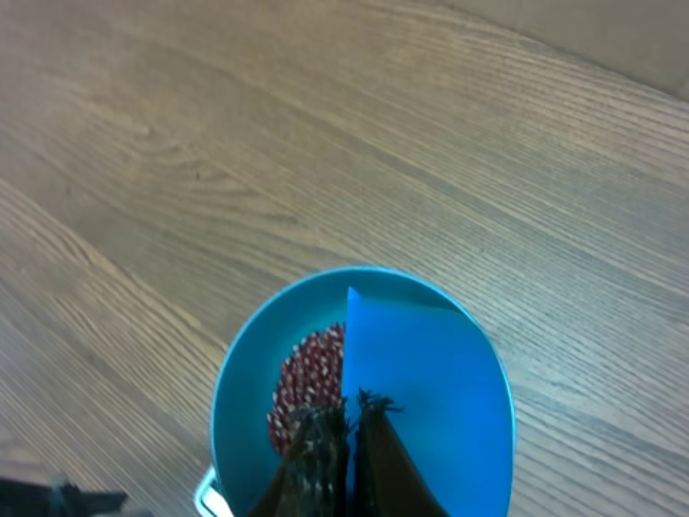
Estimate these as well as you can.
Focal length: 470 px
Point x=325, y=313 sits 12.3 inches from the camera.
Seen from the camera, of point x=0, y=42 and point x=254, y=210 the further one is point x=0, y=42.
In camera coordinates, point x=92, y=230 has a depth of 17.3 inches.
The vector from point x=254, y=210 to point x=325, y=313 has a length of 5.7 inches.
The estimated distance from point x=92, y=230 to point x=269, y=236 is 6.9 inches.
The distance from the camera to point x=355, y=114 is 16.8 inches.
